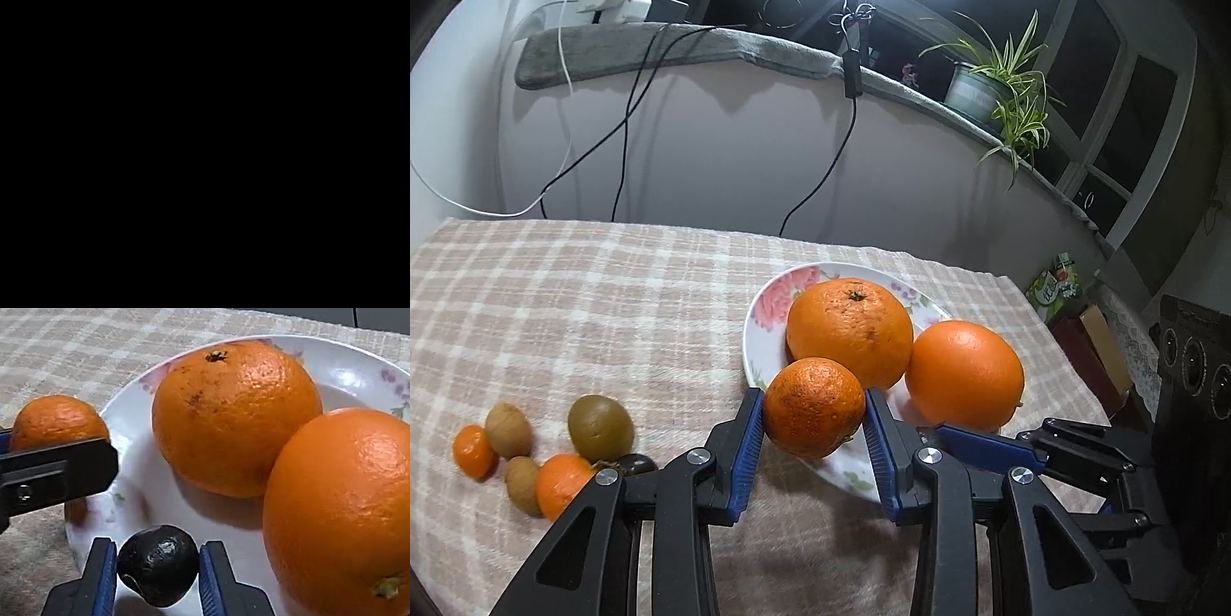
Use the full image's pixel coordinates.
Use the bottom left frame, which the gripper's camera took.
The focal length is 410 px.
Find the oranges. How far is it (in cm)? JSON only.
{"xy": [236, 415], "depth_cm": 14.6}
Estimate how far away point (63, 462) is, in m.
0.123
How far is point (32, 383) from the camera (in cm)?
29.4
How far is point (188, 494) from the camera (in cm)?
19.0
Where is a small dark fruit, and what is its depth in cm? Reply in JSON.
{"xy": [158, 566], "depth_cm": 11.4}
